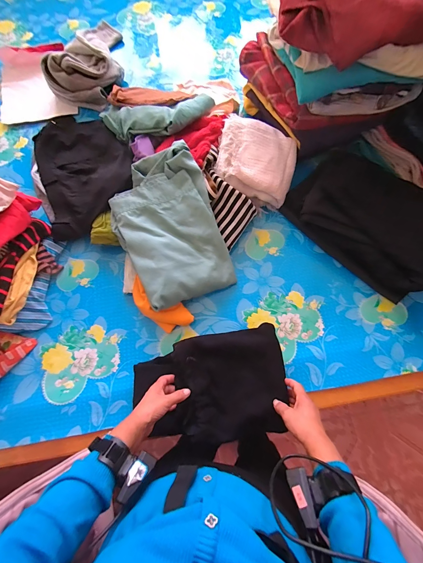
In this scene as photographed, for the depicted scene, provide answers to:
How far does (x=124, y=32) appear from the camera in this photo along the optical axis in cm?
92.9

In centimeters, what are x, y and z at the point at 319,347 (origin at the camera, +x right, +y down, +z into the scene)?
(26.1, 16.0, 62.9)

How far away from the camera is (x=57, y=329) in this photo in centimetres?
66.5

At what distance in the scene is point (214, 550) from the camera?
25.7 cm

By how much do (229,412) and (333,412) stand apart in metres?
0.90

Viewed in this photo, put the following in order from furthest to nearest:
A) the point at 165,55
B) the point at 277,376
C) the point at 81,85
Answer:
the point at 165,55, the point at 81,85, the point at 277,376

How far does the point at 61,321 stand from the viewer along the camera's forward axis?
67.0 centimetres

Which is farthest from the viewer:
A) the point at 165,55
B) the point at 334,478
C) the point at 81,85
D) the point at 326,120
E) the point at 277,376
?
the point at 165,55

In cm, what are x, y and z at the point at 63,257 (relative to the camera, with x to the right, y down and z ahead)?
(-41.1, -6.5, 72.2)

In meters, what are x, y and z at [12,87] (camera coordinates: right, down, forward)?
(-0.654, -0.638, 0.855)

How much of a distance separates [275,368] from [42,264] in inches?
24.83

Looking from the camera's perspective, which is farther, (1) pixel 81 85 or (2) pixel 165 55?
(2) pixel 165 55

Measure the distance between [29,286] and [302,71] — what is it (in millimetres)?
803

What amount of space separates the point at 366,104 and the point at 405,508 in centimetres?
147.3

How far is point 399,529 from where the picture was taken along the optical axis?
33.7cm

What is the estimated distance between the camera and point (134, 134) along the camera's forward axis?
0.70 meters

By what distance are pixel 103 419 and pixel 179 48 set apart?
3.952 feet

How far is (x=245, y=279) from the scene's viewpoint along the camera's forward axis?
0.69 metres

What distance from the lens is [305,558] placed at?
13.40 inches

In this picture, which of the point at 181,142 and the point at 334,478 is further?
the point at 181,142

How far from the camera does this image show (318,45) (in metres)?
0.51

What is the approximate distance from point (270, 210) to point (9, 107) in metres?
0.91

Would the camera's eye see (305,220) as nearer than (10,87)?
Yes
